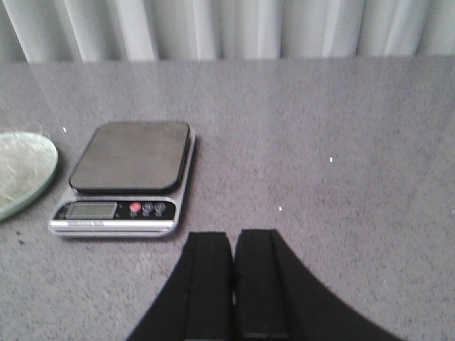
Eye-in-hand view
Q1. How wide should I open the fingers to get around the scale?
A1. about 14.2cm

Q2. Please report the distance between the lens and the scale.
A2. about 41.9cm

